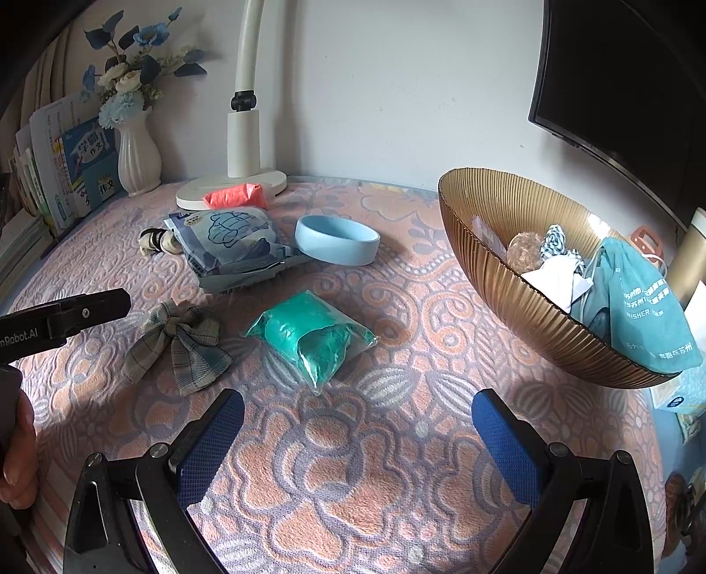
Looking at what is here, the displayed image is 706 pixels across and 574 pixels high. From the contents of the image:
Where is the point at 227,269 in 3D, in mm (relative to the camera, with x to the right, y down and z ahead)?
(-81, -27, 156)

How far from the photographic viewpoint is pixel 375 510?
0.325 feet

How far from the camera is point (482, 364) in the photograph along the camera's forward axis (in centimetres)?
15.6

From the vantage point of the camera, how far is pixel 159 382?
12.9 cm

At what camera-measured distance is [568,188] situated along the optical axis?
0.312 metres

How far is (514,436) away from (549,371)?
0.388ft

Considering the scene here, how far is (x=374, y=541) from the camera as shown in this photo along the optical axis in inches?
3.45

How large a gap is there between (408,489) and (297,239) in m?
0.176

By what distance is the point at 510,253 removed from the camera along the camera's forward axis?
0.628ft

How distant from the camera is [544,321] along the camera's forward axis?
10.5 cm

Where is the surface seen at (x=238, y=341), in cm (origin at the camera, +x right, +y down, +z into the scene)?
(-7.3, 1.7, 15.8)

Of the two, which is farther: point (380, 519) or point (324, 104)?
point (324, 104)

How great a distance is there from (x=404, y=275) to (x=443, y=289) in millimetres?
33

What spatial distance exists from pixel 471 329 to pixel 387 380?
0.073m

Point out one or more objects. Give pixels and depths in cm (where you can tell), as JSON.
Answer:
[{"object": "blue printed pack", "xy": [230, 245], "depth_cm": 16.9}, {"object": "dark monitor", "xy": [627, 75]}, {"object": "plaid bow", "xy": [179, 342], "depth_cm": 13.9}, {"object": "coral pouch", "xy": [234, 197], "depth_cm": 22.9}, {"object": "gold ribbed bowl", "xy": [521, 283], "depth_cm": 10.6}, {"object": "light blue ring dish", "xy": [338, 239]}]

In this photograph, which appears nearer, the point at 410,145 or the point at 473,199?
the point at 473,199

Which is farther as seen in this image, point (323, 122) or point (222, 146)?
point (222, 146)

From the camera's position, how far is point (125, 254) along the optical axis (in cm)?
21.2
